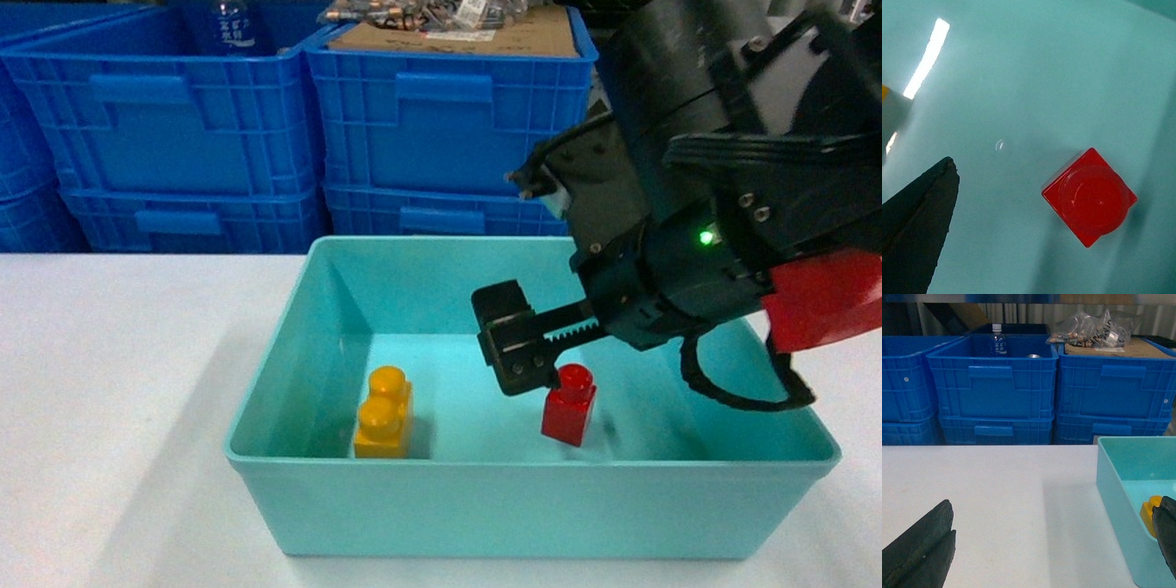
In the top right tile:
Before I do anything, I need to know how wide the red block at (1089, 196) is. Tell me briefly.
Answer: Something like 2.7cm.
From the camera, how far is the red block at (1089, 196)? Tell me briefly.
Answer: About 13.0cm from the camera.
